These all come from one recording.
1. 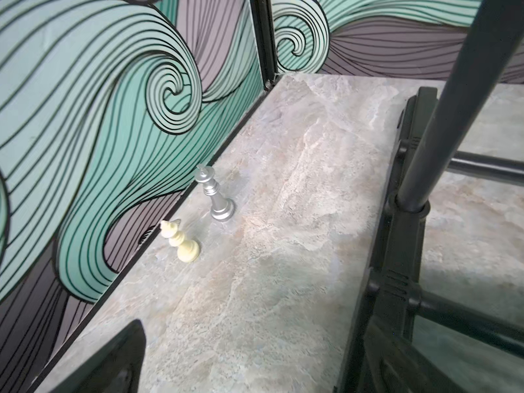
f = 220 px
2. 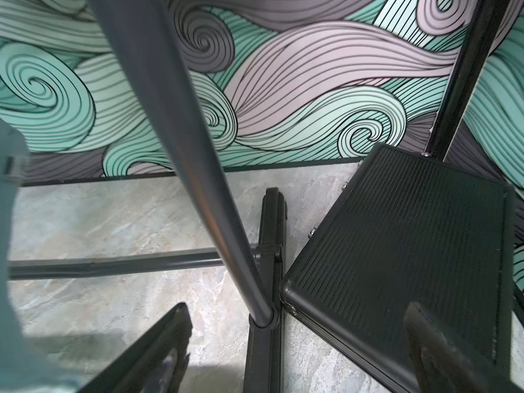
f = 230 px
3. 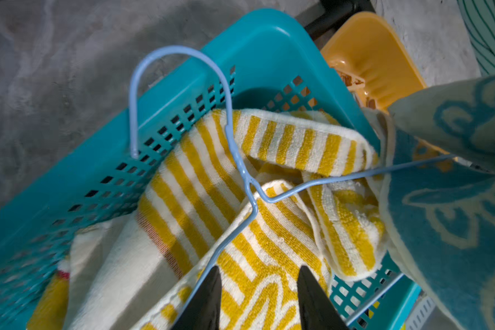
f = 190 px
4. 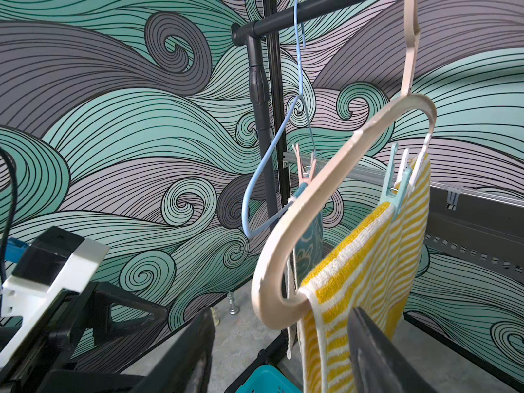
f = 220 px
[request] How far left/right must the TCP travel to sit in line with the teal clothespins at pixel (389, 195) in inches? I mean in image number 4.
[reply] right by 4.5 inches
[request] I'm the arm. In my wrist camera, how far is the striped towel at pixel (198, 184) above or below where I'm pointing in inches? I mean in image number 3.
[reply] up by 0.2 inches
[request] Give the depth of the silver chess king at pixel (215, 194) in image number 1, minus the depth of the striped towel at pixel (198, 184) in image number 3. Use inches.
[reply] 4.1 inches
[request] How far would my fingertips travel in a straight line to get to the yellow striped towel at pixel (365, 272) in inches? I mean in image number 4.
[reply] 4.5 inches
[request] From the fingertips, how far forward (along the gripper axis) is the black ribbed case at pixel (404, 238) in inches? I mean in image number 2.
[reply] 6.7 inches
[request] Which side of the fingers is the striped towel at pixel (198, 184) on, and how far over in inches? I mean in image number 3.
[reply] left by 2.0 inches
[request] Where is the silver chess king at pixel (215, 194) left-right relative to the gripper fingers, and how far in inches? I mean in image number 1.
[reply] left by 1.8 inches
